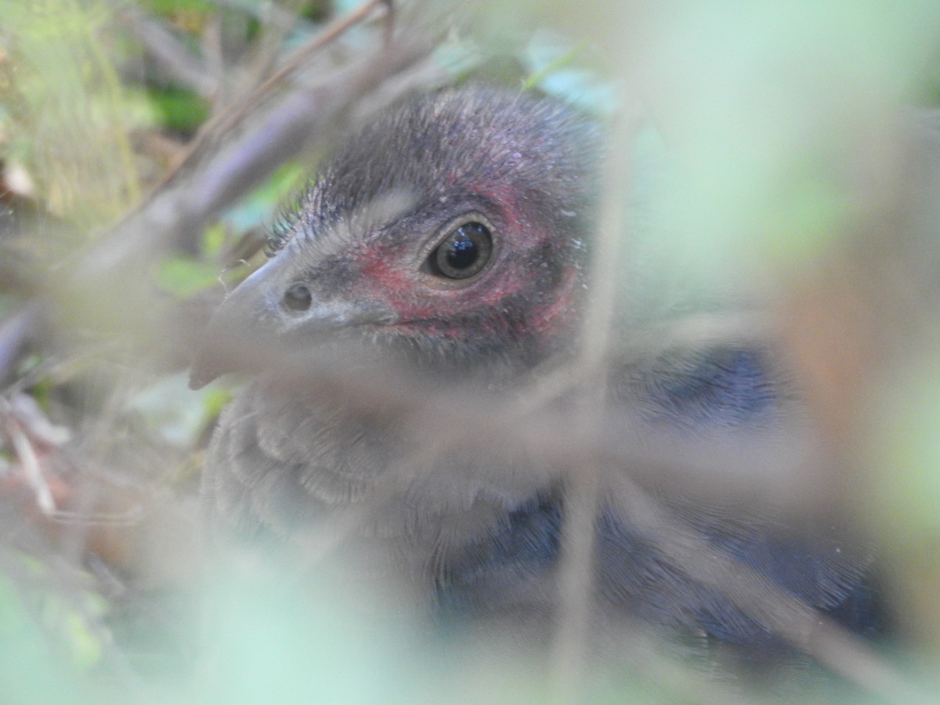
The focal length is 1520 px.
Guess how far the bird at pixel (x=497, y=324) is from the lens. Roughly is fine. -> 28cm.
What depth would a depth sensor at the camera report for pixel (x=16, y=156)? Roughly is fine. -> 29cm.
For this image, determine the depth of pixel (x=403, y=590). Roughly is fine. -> 26cm.
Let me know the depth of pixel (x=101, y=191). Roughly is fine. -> 33cm.
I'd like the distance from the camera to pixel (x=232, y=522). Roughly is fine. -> 29cm.
